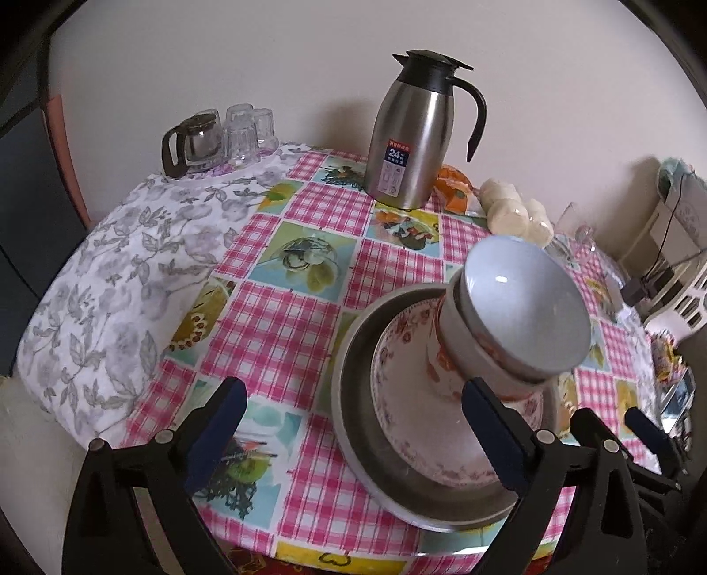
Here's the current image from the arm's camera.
If I'm looking through this camera, how far away is the spot at pixel [129, 268]? Answer in a sentence.
That's 29.4cm.

Now find how far the spot at pixel [129, 268] is from the spot at pixel [527, 412]. Tell me briefly.
Approximately 52.8cm.

Please report the distance between the lens and the spot at pixel [481, 424]. Tell me briefly.
Looks like 9.0cm.

Is the distance from the camera to the spot at pixel [567, 312] smaller than the distance from the camera to the spot at pixel [527, 412]? (Y/N)
Y.

Give me the depth of the spot at pixel [189, 279]. Answer in a sentence.
Its depth is about 30.0cm.

